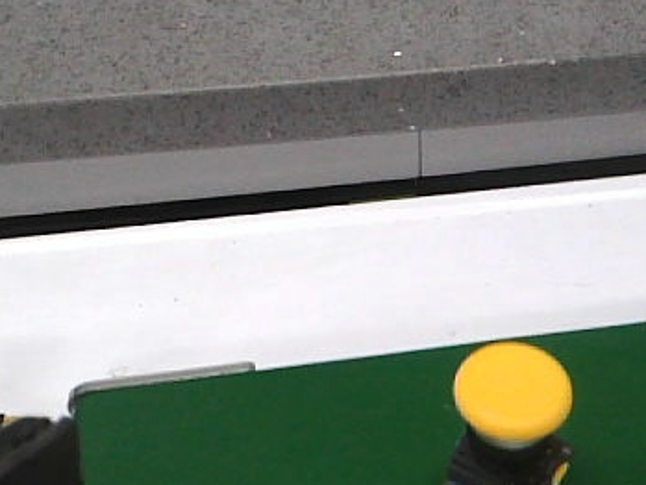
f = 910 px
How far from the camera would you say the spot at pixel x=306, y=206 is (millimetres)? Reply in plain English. The spot at pixel x=306, y=206 is at a depth of 581 millimetres.
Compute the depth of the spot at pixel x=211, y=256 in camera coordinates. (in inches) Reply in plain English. Looking through the camera, the spot at pixel x=211, y=256 is about 21.5 inches away.
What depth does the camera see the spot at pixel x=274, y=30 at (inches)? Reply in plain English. The distance between the lens and the spot at pixel x=274, y=30 is 21.3 inches.
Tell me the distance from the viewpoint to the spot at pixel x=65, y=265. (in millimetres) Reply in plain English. Relative to the camera, the spot at pixel x=65, y=265 sits at a depth of 551 millimetres.
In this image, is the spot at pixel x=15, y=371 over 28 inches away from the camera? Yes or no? no
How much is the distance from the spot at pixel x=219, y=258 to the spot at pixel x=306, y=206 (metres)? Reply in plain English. The spot at pixel x=219, y=258 and the spot at pixel x=306, y=206 sit about 0.070 metres from each other.
